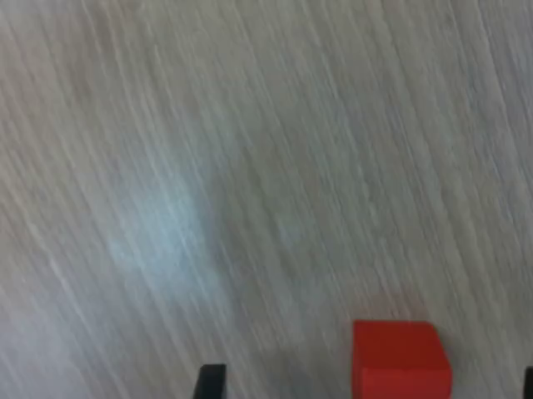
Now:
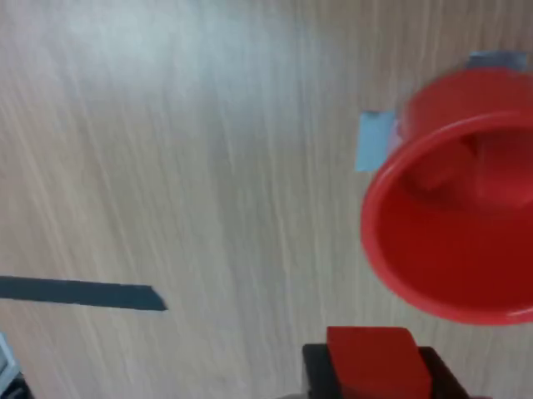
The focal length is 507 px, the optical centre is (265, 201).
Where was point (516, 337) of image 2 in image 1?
out of view
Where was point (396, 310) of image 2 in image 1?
out of view
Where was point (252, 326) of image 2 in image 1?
out of view
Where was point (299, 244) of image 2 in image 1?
out of view
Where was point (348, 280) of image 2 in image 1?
out of view
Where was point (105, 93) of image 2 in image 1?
out of view
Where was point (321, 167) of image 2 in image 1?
out of view
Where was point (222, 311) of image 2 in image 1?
out of view
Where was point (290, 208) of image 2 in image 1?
out of view
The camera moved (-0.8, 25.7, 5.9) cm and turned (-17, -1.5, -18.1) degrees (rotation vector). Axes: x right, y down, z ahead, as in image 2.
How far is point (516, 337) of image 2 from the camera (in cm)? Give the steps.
Same point in image 1: out of view, so can't triangulate
Depth ≈ 30.5 cm
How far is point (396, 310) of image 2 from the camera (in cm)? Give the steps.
Same point in image 1: out of view, so can't triangulate
Depth ≈ 31.5 cm
